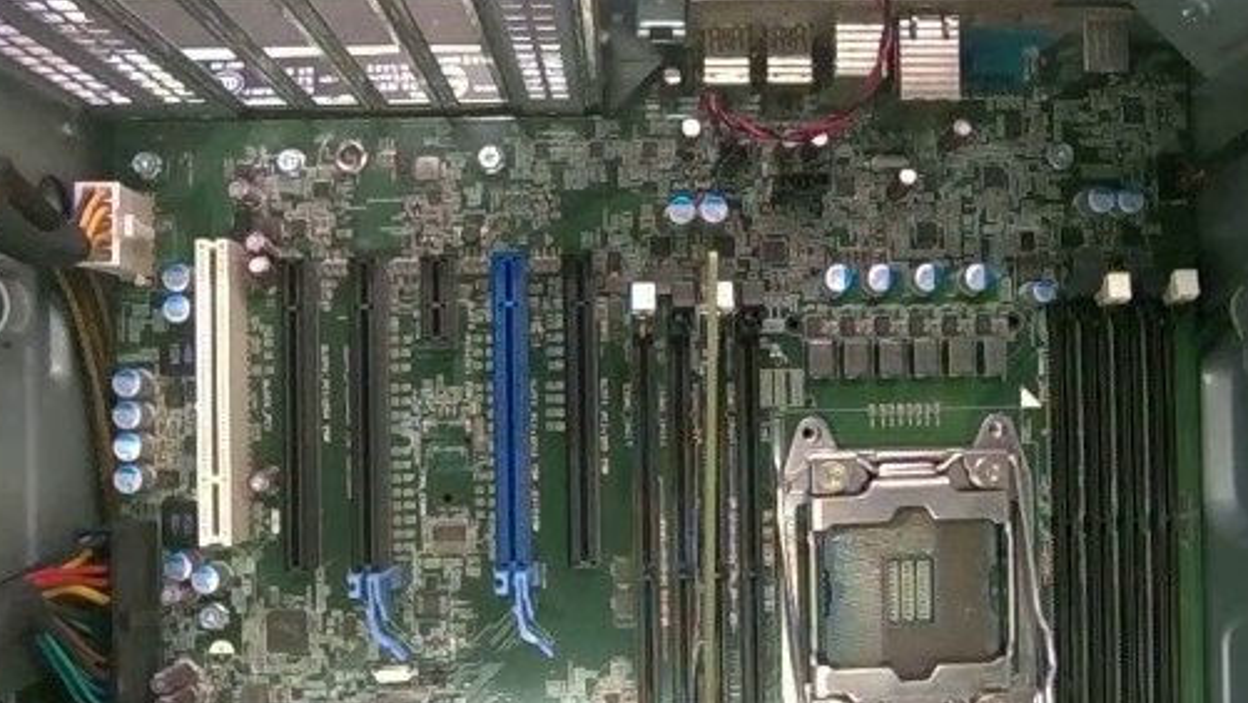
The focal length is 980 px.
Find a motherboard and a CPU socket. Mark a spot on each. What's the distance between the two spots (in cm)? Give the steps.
Motherboard: pixel (569, 437), depth ≈ 28.7 cm
CPU socket: pixel (917, 631), depth ≈ 28.8 cm
Gap in the image plane ≈ 11.7 cm
Depth gap = 28.8 - 28.7 = 0.1 cm
Distance = sqrt(gap in the image plane^2 + depth gap^2) = sqrt(11.7^2 + 0.1^2) = 11.7 cm
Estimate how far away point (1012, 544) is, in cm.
28.9
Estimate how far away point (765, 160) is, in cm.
29.1
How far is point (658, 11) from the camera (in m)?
0.262
